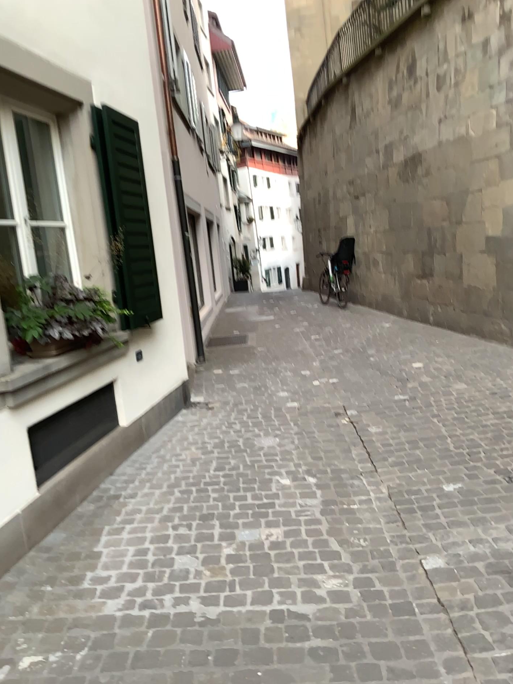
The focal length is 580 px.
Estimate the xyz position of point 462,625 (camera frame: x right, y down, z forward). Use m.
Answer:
(0.78, 1.08, 2.22)

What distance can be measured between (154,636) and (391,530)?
1.28 meters

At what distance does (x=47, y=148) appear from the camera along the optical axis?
3.76 meters

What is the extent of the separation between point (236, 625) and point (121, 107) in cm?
367

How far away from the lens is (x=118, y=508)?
10.8ft

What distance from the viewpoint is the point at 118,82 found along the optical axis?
4.42m

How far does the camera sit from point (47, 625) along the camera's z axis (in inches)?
91.8

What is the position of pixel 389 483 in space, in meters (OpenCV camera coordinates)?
(0.78, 0.84, 3.44)

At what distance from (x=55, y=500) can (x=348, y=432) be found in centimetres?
214

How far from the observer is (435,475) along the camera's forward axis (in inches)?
137

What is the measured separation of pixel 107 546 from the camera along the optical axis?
114 inches

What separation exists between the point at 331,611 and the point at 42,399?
1.84m

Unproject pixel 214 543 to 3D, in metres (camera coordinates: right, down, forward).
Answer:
(-0.21, 1.00, 2.87)

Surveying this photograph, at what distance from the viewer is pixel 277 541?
9.44 feet

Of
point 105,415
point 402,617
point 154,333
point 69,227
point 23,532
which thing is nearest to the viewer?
point 402,617

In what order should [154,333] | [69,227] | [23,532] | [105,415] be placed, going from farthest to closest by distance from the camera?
1. [154,333]
2. [105,415]
3. [69,227]
4. [23,532]

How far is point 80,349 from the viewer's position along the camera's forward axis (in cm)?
335

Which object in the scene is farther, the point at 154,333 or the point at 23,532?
the point at 154,333

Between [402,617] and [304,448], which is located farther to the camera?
[304,448]

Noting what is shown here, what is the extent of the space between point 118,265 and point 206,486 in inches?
64.5

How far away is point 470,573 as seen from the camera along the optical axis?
8.23 feet

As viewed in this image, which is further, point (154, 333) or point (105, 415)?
point (154, 333)

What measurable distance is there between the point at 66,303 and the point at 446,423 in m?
2.81
